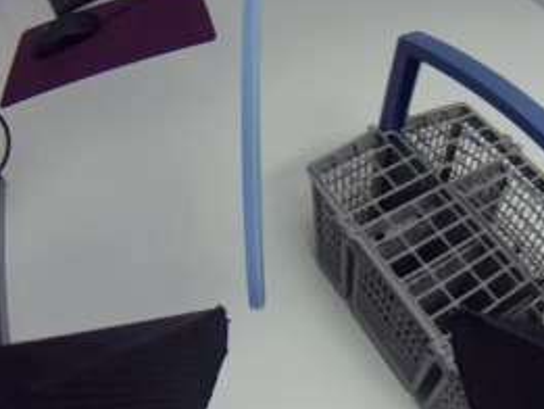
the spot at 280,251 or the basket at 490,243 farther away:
The spot at 280,251
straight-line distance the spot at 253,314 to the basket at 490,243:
20.5 cm
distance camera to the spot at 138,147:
53.5 cm
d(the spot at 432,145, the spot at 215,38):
42.7 cm
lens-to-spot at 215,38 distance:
66.8 cm
